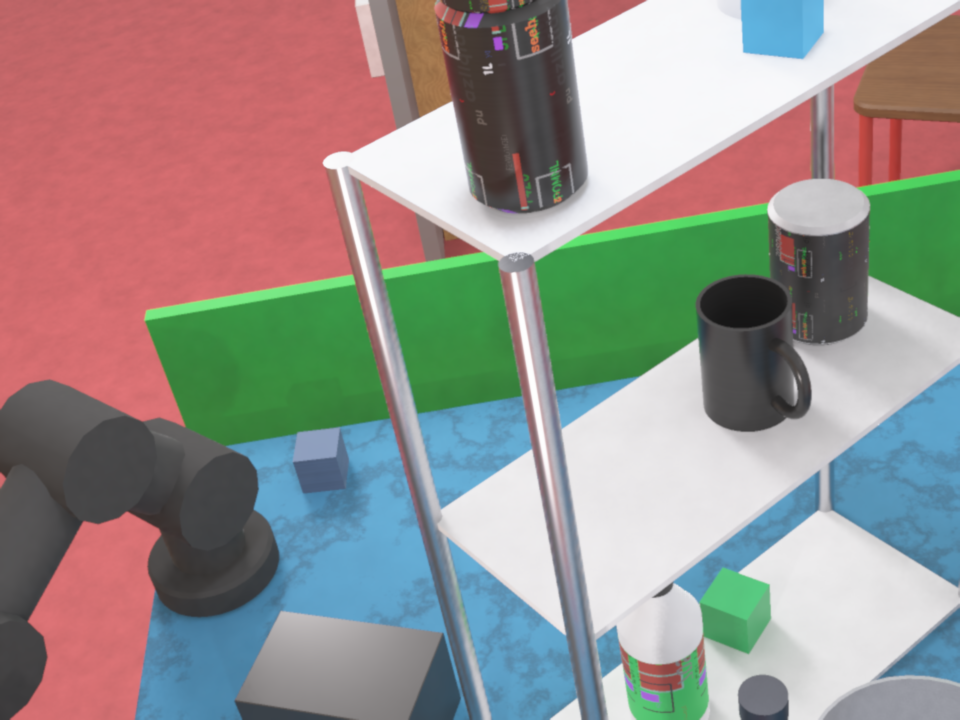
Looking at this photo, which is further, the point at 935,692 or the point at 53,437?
the point at 53,437

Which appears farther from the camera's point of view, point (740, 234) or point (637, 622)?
point (740, 234)

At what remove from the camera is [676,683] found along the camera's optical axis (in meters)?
1.116

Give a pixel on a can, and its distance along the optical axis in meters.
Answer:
(822,257), 1.017 meters

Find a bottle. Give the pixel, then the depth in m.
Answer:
(665, 658), 1.095 m

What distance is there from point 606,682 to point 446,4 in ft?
2.384

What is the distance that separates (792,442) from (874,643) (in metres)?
0.310

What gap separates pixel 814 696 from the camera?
3.859 feet

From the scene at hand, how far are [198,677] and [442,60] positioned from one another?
6.975ft

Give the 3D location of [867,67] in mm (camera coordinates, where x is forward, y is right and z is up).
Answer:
(2904, 813, 613)

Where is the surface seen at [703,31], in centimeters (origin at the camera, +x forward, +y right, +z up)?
(86.6, 14.0, 20.5)

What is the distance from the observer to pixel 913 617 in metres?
1.224

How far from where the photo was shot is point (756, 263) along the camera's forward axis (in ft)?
5.214

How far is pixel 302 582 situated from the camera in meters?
1.384

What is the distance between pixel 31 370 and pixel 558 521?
9.087 ft

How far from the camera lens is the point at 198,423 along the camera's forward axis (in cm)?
167.5

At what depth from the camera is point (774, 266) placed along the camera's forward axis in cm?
105.3

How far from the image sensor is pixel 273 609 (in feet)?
4.468

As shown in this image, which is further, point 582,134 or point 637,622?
point 637,622
